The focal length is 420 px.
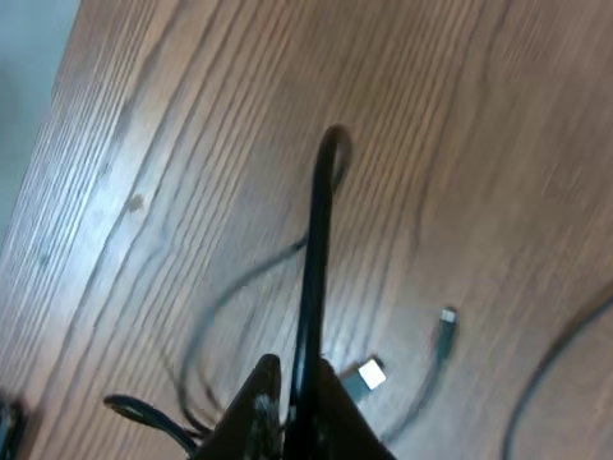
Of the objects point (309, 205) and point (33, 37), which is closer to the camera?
point (309, 205)

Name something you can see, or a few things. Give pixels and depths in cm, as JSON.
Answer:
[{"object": "small plug", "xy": [447, 317], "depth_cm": 26.1}, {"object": "silver plug", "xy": [372, 375], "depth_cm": 26.7}]

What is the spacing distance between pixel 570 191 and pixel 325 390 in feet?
0.794

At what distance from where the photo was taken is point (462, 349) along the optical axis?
0.261 meters

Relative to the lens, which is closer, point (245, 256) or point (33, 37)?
point (245, 256)

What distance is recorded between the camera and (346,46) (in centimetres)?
25.8

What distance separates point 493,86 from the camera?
0.828 ft

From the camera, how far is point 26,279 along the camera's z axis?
283mm

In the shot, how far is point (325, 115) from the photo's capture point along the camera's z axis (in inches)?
10.29

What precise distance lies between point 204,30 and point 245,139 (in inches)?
2.97

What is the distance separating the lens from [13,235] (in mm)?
282

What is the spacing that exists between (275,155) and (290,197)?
29mm

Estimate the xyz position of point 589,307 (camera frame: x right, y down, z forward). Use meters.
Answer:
(0.172, 0.047, 0.254)

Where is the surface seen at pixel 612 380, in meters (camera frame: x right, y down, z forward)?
(0.187, 0.092, 0.255)

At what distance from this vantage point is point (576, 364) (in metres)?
0.256

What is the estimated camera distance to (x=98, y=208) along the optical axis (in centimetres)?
27.6

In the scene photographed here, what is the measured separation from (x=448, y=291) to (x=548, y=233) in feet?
0.227
